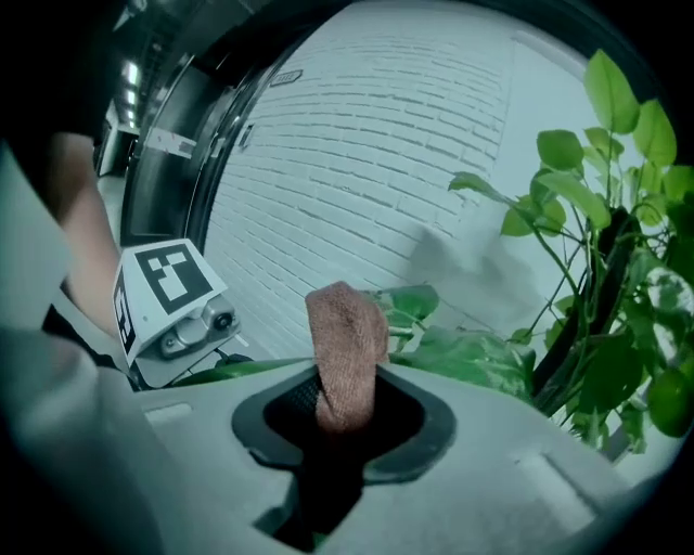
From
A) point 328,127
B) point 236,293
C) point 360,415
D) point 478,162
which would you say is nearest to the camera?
point 360,415

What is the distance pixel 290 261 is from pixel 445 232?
583 millimetres

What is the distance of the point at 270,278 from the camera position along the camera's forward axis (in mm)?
710

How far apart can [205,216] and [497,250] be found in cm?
148.9

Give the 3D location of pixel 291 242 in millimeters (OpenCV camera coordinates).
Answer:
(-239, -143, 648)

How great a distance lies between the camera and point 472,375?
86 millimetres

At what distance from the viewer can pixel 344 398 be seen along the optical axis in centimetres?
7.6

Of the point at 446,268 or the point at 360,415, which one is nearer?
the point at 360,415

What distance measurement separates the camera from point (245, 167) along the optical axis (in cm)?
71.1

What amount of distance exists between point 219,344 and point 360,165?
625 mm

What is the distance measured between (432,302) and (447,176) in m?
0.429

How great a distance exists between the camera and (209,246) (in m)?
0.891

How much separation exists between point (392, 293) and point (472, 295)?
0.319 m

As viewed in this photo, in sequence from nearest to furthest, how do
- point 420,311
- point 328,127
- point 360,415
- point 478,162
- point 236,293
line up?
1. point 360,415
2. point 420,311
3. point 478,162
4. point 328,127
5. point 236,293

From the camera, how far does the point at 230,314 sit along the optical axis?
122 millimetres

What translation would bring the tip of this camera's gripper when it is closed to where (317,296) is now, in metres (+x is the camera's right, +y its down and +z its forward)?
(-0.014, -0.040, 0.001)

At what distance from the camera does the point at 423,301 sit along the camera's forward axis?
278 mm

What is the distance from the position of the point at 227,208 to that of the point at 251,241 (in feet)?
1.062

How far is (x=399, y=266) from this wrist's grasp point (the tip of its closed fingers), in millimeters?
449

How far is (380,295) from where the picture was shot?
31.8 centimetres

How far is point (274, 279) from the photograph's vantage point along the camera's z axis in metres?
0.701

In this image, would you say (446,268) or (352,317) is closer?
(352,317)

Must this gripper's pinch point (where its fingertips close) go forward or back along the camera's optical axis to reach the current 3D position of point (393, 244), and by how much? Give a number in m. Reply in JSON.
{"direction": "forward", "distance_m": 0.406}

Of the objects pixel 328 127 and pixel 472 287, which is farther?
pixel 328 127

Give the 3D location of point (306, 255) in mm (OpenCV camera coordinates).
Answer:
(-168, -85, 629)

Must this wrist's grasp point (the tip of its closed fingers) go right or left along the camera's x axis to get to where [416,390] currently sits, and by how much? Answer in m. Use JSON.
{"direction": "right", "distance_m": 0.037}

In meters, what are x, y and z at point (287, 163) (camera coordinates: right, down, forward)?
(-0.271, -0.504, 0.616)
